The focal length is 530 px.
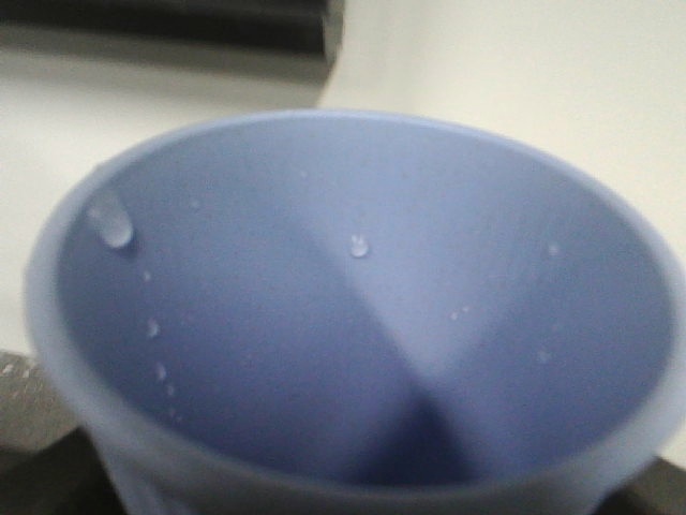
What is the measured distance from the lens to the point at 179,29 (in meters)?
0.287

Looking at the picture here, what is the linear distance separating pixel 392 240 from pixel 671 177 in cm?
30.7

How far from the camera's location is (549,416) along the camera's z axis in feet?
0.245

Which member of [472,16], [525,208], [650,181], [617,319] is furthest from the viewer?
[650,181]

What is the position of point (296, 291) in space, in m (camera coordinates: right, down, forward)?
(-0.009, 0.010, 0.111)

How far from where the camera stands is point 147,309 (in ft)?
0.288

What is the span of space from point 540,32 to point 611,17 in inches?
1.52

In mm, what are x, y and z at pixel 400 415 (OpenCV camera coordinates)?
(12, 35, 109)

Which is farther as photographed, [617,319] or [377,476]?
[377,476]

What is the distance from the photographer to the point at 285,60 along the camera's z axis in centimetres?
34.3

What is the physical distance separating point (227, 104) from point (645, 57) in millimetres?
261

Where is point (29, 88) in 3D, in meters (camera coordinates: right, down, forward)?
(-0.220, -0.111, 0.378)

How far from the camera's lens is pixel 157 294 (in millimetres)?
90

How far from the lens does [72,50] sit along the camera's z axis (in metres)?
0.362

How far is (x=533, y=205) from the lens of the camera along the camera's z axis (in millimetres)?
89

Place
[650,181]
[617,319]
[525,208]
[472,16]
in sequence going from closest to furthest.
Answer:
[617,319] → [525,208] → [472,16] → [650,181]

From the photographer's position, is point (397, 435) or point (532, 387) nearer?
point (532, 387)

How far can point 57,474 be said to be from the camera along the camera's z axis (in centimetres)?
6.3

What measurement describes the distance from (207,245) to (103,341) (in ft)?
0.096

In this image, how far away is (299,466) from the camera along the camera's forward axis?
10.3 cm

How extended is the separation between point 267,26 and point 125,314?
0.227 metres

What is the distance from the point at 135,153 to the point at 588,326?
73 mm

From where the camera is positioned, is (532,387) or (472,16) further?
(472,16)
